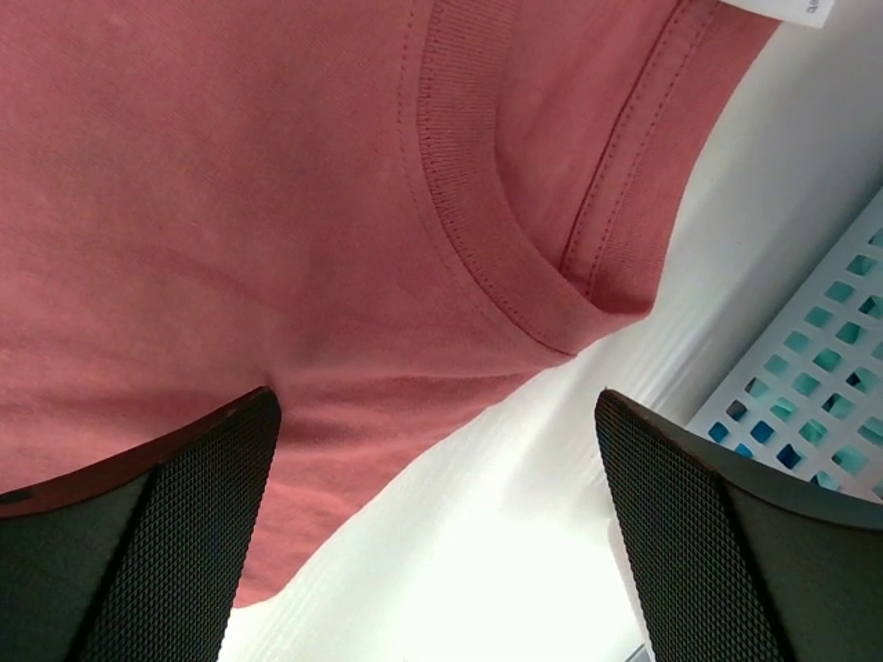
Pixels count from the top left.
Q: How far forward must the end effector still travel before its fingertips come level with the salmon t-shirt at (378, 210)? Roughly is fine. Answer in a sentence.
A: The approach-axis offset between the TCP and the salmon t-shirt at (378, 210) is 0.03m.
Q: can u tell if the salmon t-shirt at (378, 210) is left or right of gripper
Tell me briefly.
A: The salmon t-shirt at (378, 210) lies to the gripper's left.
